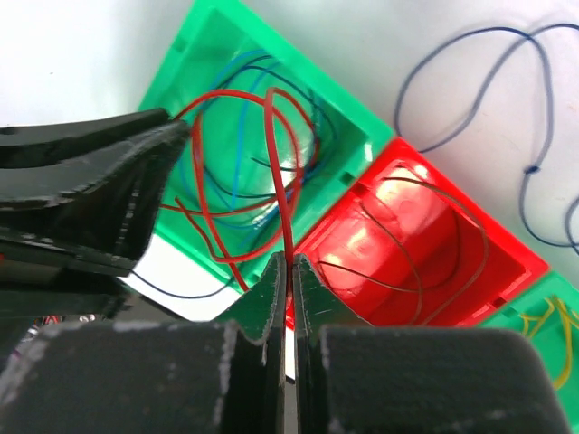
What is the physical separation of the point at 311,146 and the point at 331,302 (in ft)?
0.635

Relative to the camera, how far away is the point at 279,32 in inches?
9.57

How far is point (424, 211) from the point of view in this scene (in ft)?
0.904

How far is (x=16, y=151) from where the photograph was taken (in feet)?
0.443

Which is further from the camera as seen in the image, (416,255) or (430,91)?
(416,255)

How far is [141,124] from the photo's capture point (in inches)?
6.81

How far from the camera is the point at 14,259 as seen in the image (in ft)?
0.379

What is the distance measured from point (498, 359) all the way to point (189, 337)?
29 millimetres

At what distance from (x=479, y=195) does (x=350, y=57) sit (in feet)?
0.467

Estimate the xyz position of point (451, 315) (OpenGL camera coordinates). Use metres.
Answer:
(0.111, -0.067, -0.246)

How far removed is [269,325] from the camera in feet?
0.245

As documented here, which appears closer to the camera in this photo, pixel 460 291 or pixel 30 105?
pixel 460 291

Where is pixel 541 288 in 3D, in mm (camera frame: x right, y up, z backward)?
(148, -42, -209)

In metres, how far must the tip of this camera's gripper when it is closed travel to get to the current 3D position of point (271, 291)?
0.052

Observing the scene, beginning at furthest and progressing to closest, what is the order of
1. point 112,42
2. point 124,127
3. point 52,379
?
point 112,42
point 124,127
point 52,379

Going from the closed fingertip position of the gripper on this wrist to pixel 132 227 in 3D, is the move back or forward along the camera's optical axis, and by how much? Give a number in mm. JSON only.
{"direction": "forward", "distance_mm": 31}

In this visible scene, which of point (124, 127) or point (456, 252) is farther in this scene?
point (456, 252)

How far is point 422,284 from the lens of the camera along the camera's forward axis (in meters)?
0.292

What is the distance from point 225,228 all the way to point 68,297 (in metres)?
0.171

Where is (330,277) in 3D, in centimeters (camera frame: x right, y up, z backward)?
(3.2, -5.0, -30.9)

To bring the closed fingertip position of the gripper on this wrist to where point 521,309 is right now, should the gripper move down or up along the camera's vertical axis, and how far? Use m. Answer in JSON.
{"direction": "down", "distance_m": 0.039}

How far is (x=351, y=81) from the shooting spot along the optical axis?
0.250m

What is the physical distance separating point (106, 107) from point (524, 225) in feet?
1.128

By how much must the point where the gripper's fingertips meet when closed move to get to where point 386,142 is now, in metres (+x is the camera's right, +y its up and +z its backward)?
(0.051, 0.058, -0.039)

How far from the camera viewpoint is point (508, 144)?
25.3 cm

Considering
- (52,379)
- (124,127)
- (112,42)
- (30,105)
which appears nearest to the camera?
(52,379)

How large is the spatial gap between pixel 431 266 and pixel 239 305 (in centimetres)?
23.8
